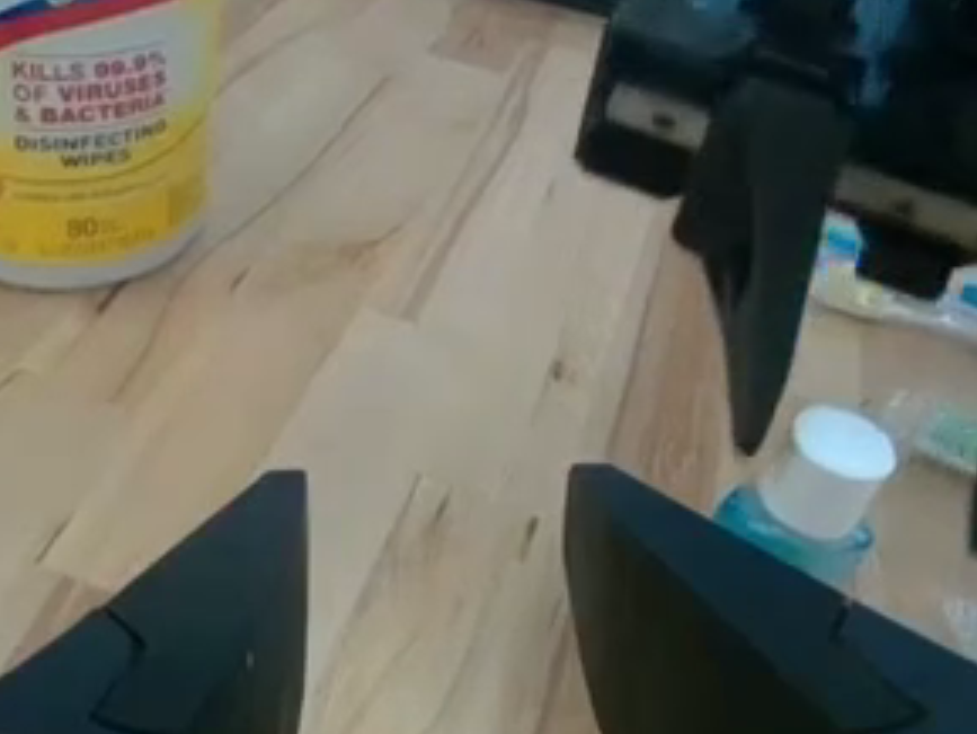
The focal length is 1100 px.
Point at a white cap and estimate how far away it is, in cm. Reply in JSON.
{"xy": [826, 478], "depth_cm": 22.9}
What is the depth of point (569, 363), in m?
0.384
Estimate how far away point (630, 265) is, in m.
0.435
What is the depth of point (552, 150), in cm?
50.1
